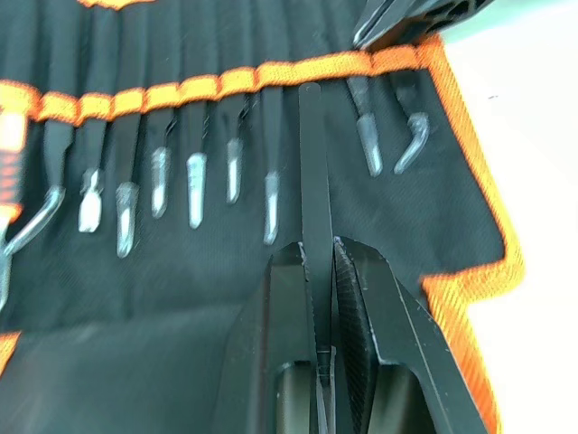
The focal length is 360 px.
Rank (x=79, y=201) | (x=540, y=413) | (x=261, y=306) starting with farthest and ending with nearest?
(x=79, y=201)
(x=540, y=413)
(x=261, y=306)

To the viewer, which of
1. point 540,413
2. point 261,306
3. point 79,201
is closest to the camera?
point 261,306

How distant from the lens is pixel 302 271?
0.244ft

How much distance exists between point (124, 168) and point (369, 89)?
0.10 meters

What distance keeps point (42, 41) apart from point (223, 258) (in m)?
0.12

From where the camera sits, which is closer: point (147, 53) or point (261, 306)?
point (261, 306)

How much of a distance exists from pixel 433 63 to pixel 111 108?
0.429ft

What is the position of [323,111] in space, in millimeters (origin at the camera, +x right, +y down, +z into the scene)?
(14, -41, 139)

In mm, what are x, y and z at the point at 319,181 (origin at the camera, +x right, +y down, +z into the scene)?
(9, -11, 108)

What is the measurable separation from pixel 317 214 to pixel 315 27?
0.304ft

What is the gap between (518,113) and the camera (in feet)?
0.43

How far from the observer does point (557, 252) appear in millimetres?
111

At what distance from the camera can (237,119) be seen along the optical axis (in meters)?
0.14

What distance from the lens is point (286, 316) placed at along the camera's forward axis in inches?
2.53

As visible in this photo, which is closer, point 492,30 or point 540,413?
point 540,413

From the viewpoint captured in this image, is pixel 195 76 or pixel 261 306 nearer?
pixel 261 306

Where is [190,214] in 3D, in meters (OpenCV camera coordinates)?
(-0.036, -0.001, 0.128)

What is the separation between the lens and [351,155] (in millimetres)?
132

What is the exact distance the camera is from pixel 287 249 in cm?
8.8

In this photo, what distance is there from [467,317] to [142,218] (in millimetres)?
113

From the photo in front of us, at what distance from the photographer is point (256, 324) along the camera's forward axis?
0.211 ft

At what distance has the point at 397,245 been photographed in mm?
119

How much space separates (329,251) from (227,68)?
0.10 m
